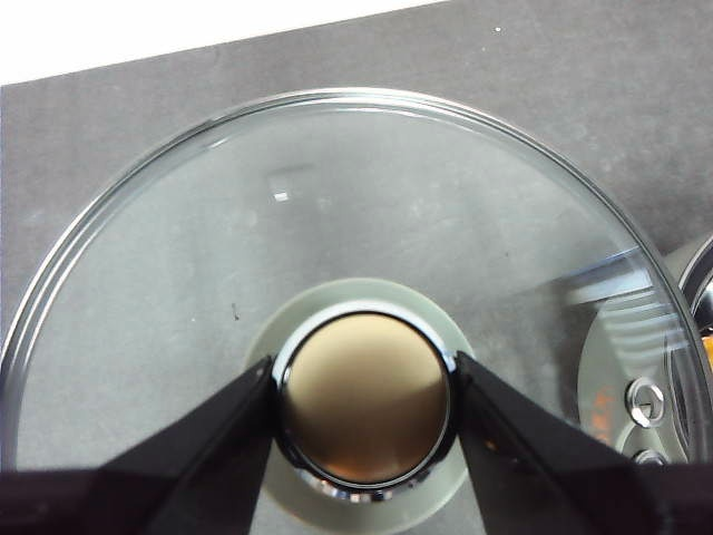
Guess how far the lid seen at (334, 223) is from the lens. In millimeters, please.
Roughly 459 millimeters

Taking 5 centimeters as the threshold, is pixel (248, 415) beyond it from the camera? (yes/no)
Yes

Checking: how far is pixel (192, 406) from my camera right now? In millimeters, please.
Roughly 399 millimeters

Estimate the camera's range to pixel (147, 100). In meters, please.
Roughly 0.508 meters

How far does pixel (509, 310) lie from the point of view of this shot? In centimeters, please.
Roughly 42.7 centimeters

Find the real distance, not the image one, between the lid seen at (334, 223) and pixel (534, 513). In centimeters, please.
Roughly 39.0 centimeters

